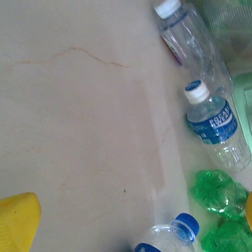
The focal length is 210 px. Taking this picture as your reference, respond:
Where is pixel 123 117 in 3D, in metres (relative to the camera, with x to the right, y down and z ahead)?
(-0.002, -0.010, 0.235)

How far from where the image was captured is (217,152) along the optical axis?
0.306 m

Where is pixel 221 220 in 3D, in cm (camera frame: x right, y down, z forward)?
(16.7, 16.6, 34.8)

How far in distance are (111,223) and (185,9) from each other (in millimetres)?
271

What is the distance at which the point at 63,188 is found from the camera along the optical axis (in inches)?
7.20

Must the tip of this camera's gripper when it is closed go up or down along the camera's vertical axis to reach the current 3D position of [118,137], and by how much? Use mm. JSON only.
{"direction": "up", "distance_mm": 22}

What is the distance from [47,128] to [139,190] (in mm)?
126

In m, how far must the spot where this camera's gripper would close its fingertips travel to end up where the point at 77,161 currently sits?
0.113

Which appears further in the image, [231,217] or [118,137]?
[231,217]

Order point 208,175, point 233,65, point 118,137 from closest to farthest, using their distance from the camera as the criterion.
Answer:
point 118,137 → point 208,175 → point 233,65

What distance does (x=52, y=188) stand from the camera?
177 millimetres

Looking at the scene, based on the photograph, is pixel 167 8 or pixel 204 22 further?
pixel 204 22

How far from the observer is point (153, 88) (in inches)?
10.82

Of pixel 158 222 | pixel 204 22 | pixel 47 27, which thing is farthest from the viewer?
pixel 204 22

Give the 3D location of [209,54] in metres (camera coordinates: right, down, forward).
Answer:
(0.120, -0.102, 0.288)

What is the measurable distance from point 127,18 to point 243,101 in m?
0.317

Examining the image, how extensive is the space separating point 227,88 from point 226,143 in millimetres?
94

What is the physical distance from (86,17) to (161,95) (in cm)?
13.4

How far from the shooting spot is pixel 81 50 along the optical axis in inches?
8.21

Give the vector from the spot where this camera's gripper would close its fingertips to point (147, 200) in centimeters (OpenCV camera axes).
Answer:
(1.8, 5.4, 15.3)

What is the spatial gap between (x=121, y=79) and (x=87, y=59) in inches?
1.81

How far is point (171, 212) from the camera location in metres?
0.272

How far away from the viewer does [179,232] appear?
22.5cm

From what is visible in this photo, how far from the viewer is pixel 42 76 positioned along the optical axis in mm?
181

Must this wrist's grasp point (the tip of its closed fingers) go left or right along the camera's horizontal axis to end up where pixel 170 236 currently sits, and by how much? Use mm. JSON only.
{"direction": "right", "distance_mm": 41}

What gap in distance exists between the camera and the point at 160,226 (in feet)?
0.776

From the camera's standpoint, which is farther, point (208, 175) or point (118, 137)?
point (208, 175)
